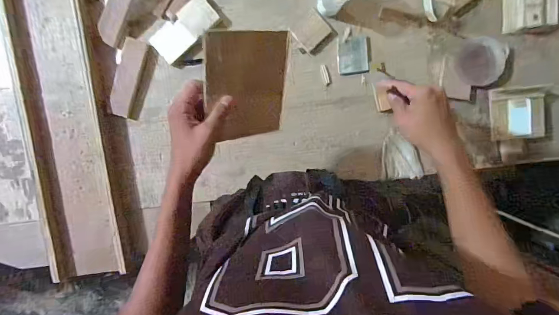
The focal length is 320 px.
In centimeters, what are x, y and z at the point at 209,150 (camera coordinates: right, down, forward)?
(-9.8, -1.0, 44.8)

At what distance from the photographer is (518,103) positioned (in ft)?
2.239

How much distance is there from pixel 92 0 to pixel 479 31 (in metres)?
0.806

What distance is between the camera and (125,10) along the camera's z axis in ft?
2.118

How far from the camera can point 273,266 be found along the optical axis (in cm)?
30.2

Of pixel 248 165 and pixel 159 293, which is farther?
pixel 248 165

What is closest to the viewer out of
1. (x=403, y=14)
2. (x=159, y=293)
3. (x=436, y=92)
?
(x=159, y=293)

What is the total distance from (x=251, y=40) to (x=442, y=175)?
1.082 feet

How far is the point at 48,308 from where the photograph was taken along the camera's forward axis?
1.747 m

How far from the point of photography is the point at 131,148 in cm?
69.5

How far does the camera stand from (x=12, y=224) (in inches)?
28.23

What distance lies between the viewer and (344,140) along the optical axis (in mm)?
700

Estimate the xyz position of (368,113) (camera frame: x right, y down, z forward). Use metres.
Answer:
(0.189, -0.095, 0.696)

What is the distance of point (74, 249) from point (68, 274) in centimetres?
6.2

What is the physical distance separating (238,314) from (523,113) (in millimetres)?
731

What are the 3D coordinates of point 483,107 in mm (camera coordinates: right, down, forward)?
(435, -106, 700)

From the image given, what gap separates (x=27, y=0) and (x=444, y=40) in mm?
859

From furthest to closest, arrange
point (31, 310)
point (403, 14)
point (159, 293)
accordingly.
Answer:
1. point (31, 310)
2. point (403, 14)
3. point (159, 293)

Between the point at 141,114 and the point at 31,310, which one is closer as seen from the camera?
the point at 141,114

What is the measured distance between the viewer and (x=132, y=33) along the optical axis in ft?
2.162

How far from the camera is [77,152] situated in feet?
2.249

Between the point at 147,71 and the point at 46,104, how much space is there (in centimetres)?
22.8
